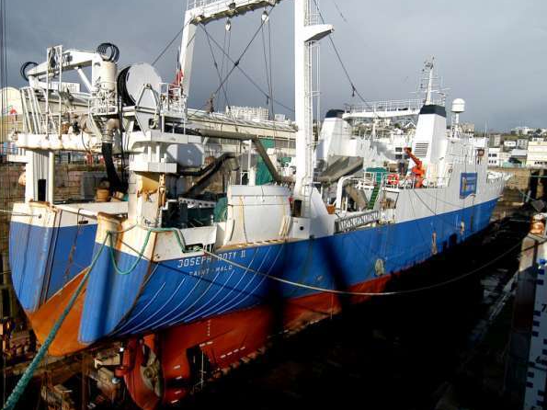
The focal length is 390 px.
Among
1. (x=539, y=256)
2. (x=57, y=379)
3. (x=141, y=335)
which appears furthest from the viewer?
(x=57, y=379)

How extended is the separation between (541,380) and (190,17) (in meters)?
11.9

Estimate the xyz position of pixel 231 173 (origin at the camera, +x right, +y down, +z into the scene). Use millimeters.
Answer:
(-1313, -975, 11989)

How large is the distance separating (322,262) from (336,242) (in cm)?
73

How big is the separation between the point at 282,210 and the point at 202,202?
9.84 ft

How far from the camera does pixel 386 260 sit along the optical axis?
13905mm

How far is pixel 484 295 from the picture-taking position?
51.7 ft

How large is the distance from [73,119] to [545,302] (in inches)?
387

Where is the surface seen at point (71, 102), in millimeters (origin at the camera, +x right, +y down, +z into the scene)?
(-5237, -2653, 9723)

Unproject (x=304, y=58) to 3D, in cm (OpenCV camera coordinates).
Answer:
(82, -395, 1062)

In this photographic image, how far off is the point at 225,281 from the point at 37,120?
595 cm

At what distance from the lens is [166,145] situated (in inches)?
315

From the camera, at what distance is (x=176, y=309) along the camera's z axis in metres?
7.95

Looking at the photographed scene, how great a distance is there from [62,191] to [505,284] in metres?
18.3

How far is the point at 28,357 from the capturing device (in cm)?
1071

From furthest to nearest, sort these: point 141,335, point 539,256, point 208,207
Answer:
1. point 208,207
2. point 141,335
3. point 539,256

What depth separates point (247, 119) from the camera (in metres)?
23.0

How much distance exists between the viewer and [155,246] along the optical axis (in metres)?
7.11

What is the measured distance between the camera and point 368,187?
14.3 meters

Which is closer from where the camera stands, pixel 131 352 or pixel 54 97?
pixel 131 352

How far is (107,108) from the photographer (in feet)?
26.8

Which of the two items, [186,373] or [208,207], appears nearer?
[186,373]

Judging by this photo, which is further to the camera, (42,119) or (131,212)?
(42,119)
